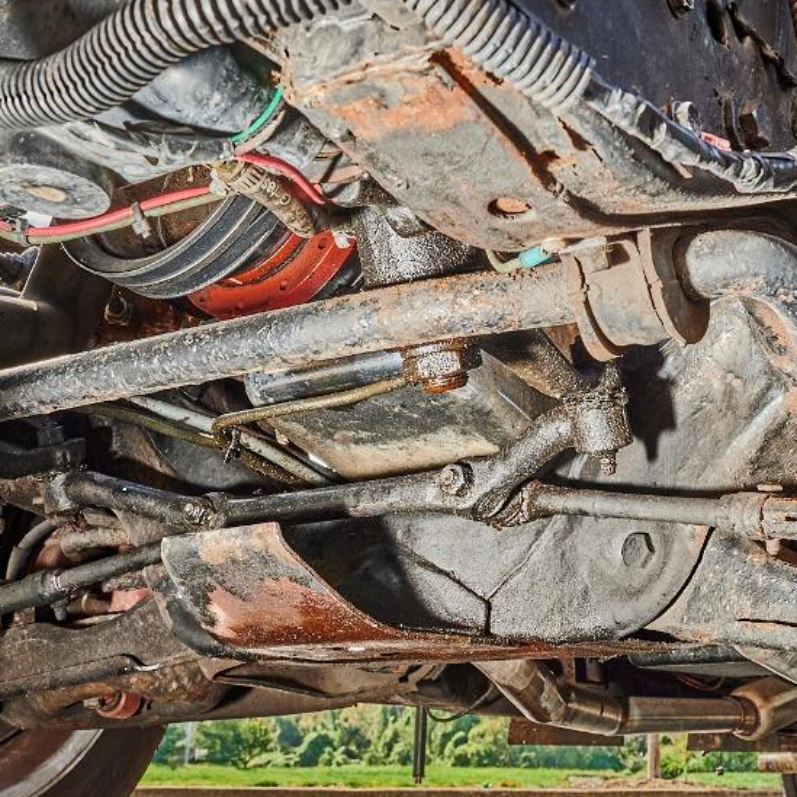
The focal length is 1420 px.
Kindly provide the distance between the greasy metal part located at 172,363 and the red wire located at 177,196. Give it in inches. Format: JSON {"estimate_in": 6.2}
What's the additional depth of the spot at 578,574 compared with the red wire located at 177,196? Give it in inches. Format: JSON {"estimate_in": 11.8}
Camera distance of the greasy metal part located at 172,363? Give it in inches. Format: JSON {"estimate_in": 40.9}
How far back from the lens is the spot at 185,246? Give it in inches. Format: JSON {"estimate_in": 40.5}
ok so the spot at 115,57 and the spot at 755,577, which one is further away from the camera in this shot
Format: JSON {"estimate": "spot at 755,577"}
